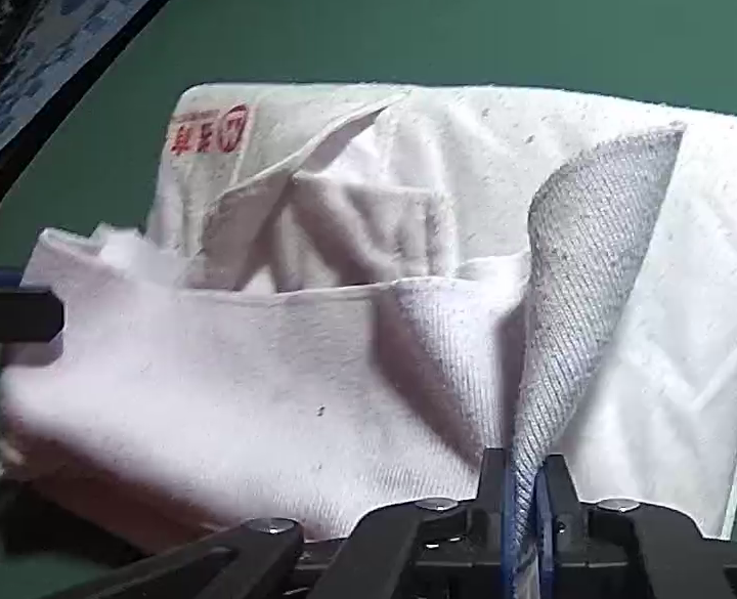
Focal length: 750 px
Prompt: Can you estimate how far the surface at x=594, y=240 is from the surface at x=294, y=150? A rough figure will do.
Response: 147 millimetres

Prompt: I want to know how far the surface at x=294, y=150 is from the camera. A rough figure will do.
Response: 265 millimetres

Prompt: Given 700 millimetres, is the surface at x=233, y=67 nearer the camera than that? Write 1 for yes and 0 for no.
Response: 1

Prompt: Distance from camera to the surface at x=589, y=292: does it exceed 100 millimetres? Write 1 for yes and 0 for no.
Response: 1

